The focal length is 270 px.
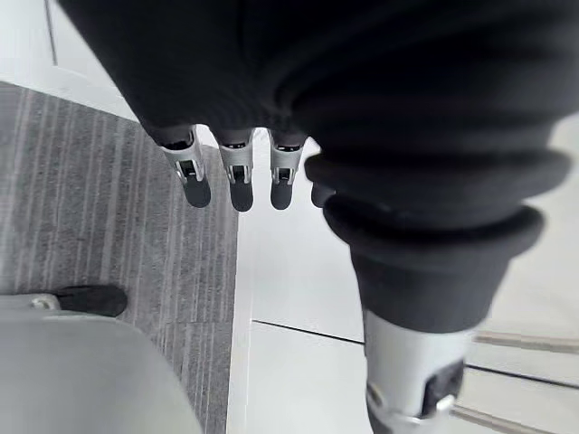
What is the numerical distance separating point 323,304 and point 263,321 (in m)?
0.22

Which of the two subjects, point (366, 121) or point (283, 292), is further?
point (283, 292)

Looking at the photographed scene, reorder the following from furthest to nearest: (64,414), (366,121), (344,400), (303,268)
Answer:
1. (303,268)
2. (344,400)
3. (64,414)
4. (366,121)

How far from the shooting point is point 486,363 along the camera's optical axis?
0.742ft

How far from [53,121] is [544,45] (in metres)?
0.64

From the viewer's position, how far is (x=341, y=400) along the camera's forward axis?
14.84 inches

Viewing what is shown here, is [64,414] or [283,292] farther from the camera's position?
[283,292]

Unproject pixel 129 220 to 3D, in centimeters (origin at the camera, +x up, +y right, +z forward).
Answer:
(0.7, -31.4, 50.9)

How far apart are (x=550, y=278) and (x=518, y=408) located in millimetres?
101

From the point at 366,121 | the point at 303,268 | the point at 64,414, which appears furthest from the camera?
the point at 303,268

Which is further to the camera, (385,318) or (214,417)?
(214,417)

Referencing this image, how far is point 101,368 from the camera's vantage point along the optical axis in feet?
0.40

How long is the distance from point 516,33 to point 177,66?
0.06 metres

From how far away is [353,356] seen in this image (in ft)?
1.20

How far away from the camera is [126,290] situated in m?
0.50

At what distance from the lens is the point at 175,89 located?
0.231 ft

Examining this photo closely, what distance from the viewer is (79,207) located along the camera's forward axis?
0.47 metres

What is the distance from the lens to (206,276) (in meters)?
0.58

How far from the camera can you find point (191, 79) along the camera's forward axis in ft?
0.22

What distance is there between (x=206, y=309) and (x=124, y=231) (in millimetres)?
221

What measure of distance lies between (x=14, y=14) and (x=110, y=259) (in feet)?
1.21

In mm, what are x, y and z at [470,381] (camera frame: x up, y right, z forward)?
(-135, 148, 235)

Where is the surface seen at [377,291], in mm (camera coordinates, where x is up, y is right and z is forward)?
(-16, 19, 66)
